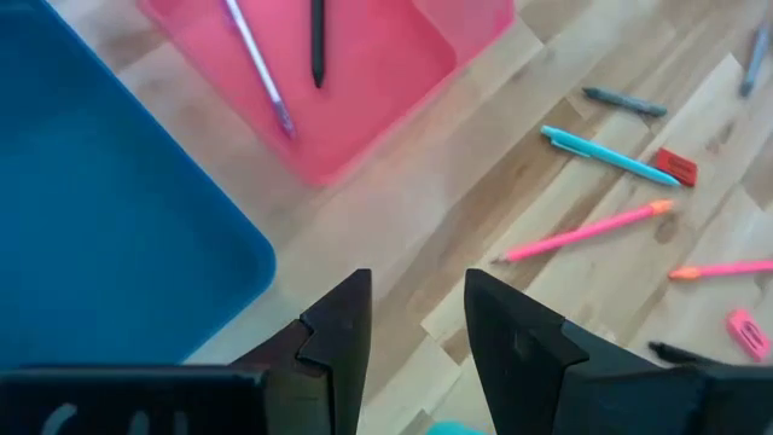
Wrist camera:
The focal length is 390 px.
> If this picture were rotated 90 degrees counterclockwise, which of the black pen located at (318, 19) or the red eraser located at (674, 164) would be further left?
the black pen
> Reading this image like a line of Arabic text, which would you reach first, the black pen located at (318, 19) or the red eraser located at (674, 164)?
the red eraser
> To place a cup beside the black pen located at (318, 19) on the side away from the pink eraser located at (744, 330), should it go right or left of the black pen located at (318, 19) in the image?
left
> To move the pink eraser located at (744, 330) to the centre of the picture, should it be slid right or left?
left
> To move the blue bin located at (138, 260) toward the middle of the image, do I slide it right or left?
right
